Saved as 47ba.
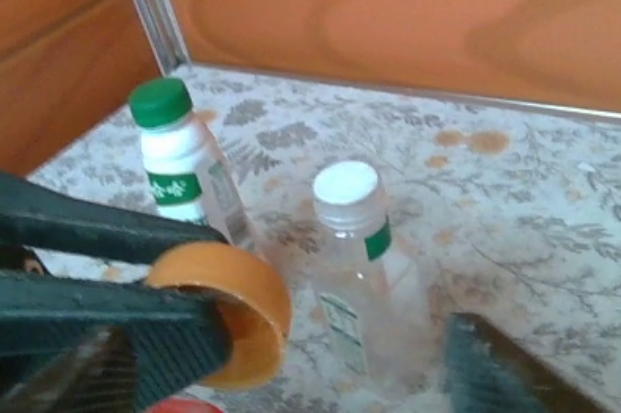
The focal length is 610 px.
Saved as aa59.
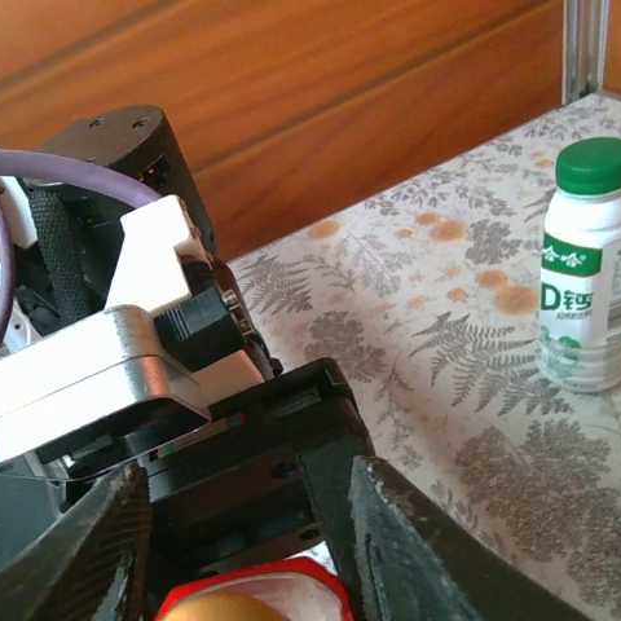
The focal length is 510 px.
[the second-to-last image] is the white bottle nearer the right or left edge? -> left
